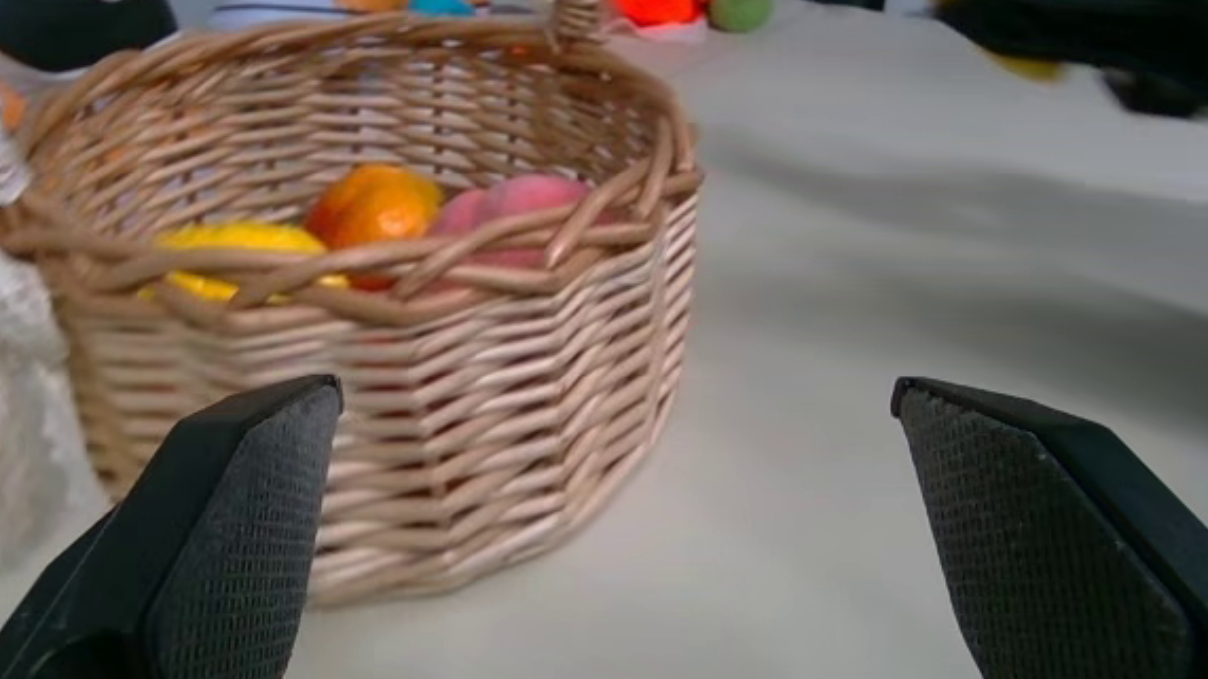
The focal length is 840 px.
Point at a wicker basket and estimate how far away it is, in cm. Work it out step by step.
Position in the image: (508, 390)
Endpoints: (71, 347), (693, 261)
Size in pixels = √((693 - 71)² + (347 - 261)²) = 628 px
Physical size ≈ 15.6 cm
Depth = focal length · physical size / size in pixels = 840 · 15.6 / 628 = 20.9 cm
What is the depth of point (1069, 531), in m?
0.069
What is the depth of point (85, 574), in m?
0.061
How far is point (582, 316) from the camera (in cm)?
19.6
